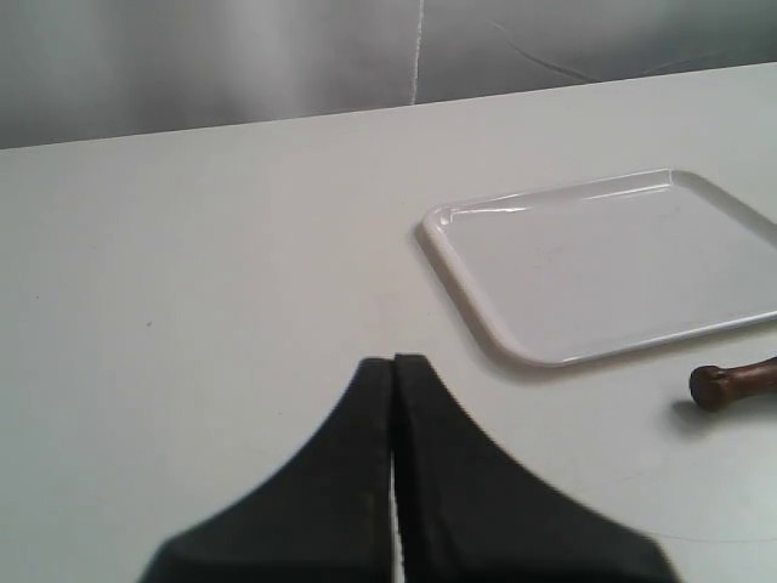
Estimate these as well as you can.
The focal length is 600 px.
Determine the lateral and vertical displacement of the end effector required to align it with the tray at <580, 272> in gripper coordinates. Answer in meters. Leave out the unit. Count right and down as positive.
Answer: 0.134, 0.080
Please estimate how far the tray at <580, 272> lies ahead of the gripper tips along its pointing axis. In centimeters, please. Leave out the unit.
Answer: 28.9
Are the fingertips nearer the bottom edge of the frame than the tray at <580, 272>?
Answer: yes
